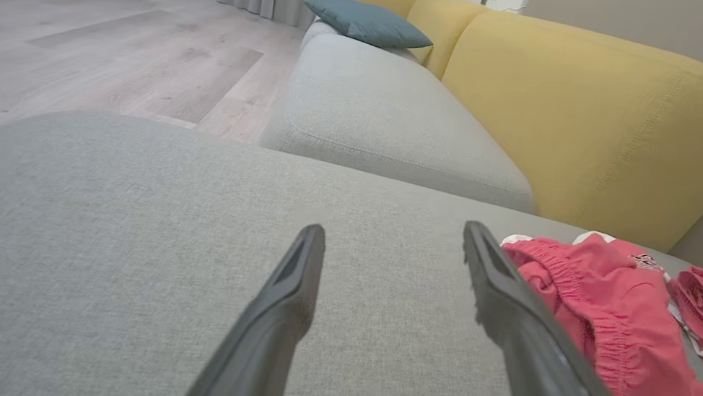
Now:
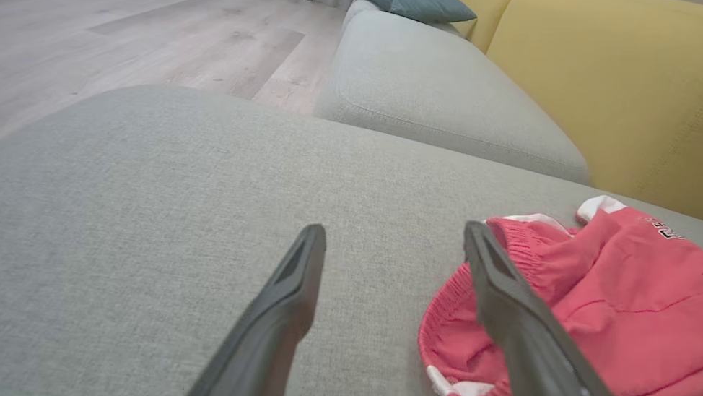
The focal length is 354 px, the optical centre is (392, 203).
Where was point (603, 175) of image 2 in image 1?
[547, 202]
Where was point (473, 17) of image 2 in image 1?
[429, 44]
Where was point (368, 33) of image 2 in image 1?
[324, 57]
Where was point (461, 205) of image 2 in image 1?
[398, 242]
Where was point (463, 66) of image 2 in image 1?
[415, 92]
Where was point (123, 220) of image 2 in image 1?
[18, 272]
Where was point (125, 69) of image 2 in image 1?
[65, 85]
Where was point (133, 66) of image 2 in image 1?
[73, 82]
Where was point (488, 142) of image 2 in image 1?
[436, 170]
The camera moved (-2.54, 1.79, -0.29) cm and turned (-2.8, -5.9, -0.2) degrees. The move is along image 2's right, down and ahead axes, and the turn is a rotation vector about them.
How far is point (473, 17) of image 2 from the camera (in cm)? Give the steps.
In image 1: (429, 44)
Lens distortion: small
With the camera's turn undone = (429, 44) rotated by (2.8, 5.9, 0.2) degrees = (468, 20)
Shift in x = 468 - 473 = -5 px, too small to triangulate
Estimated depth ≈ 169.5 cm
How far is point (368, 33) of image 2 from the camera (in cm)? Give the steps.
In image 1: (324, 57)
Lens distortion: small
With the camera's turn undone = (324, 57) rotated by (2.8, 5.9, 0.2) degrees = (361, 38)
Shift in x = 361 - 368 = -7 px, too small to triangulate
Estimated depth ≈ 98.8 cm
